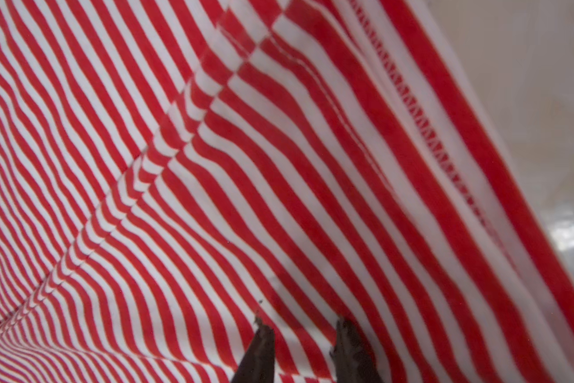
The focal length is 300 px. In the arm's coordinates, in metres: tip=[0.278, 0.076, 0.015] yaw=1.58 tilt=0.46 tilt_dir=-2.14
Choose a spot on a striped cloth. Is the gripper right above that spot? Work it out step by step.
Striped cloth: pixel (196, 142)
Going straight down, the gripper lands at: (308, 327)
Offset right in the picture ≈ -0.038 m
Offset up in the picture ≈ 0.056 m
Picture right, in the arm's axes = (cos(yaw), sin(yaw)) = (cos(1.58), sin(1.58)) = (-0.009, 1.000)
Picture up, in the arm's axes = (-sin(yaw), cos(yaw)) = (-1.000, -0.009)
Move = offset right × picture right + offset up × picture up = -0.038 × (-0.009, 1.000) + 0.056 × (-1.000, -0.009) = (-0.056, -0.039) m
Goal = tip + move = (0.278, 0.076) + (-0.056, -0.039) = (0.222, 0.037) m
Length of the move = √((-0.056)² + (-0.039)²) = 0.068 m
Lined up (within 0.02 m)? 0.068 ≥ 0.02, so no
